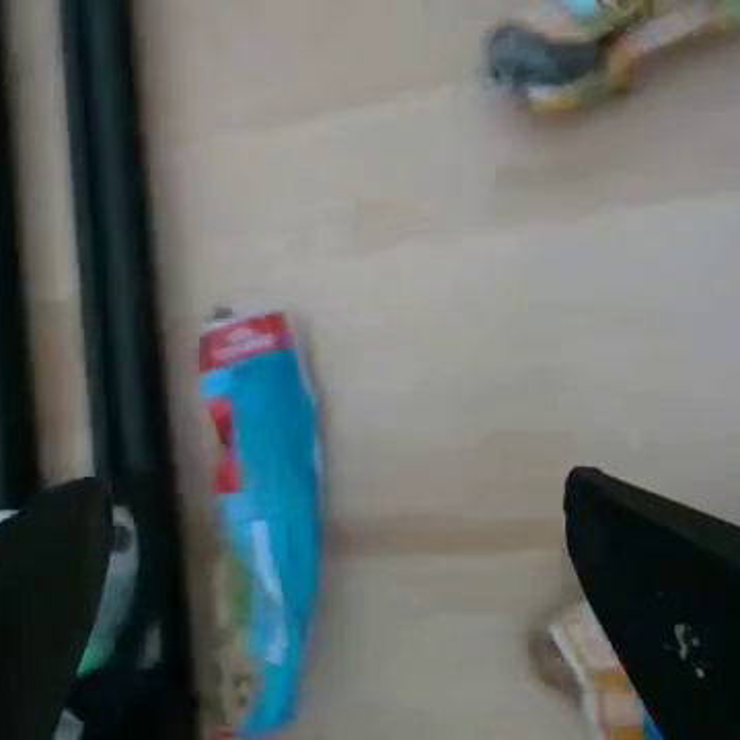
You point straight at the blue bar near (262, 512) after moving 0.01 metres to the left and 0.06 metres down.
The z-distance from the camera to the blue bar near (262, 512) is 0.21 metres.
